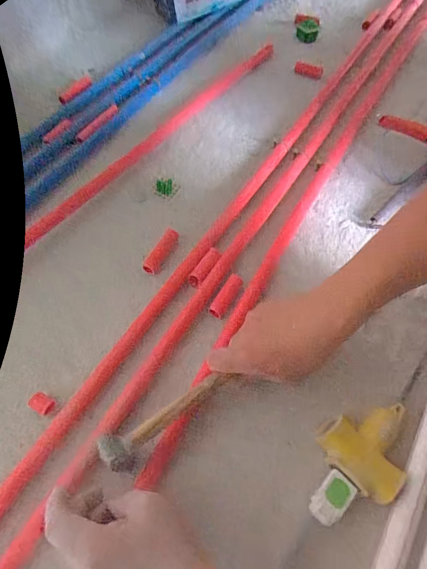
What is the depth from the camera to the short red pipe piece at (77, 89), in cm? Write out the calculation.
Edge pixels: (59, 101), (91, 77)
Physical span parallel to the image plane ≈ 7.3 cm
Span in the image = sqrt((91 - 59)^2 + (101 - 77)^2) = 40 px
Focal length ≈ 370 px
Depth = focal length * physical span / span in the image = 370 * 7.3 / 40 = 67.5 cm
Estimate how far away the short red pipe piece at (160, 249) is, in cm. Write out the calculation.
Edge pixels: (175, 230), (146, 272)
Physical span parallel to the image plane ≈ 7.0 cm
Span in the image = sqrt((175 - 146)^2 + (272 - 230)^2) = 51 px
Depth = focal length * physical span / span in the image = 370 * 7.0 / 51 = 50.8 cm
